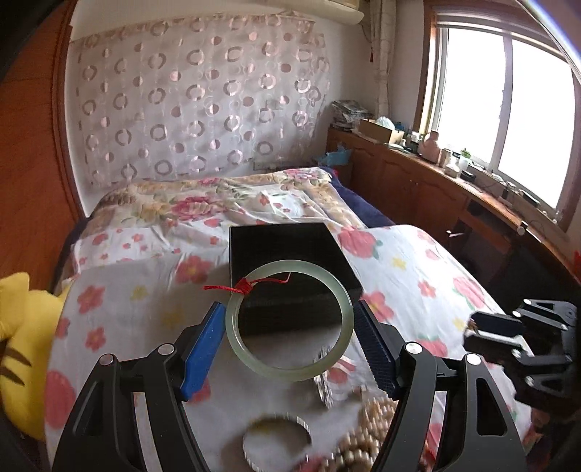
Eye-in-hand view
distance from camera to point 297,100 (centimeters)? Roughly is fine.
Answer: 169 cm
Which is farther away in this picture, point 222,158 or point 449,159?
Answer: point 222,158
Which is more close to camera, point 447,107 or point 328,374?
Answer: point 328,374
the depth at point 109,178 (centimeters)? Roughly is fine.
Answer: 141 cm
What is the distance between the camera and point 329,433 (centimeters)? Roughly is fine.
Answer: 14 cm
Calculate the distance from point 328,374 to point 449,159. (Unit: centimeters) Roughly is fine.
Answer: 163 cm
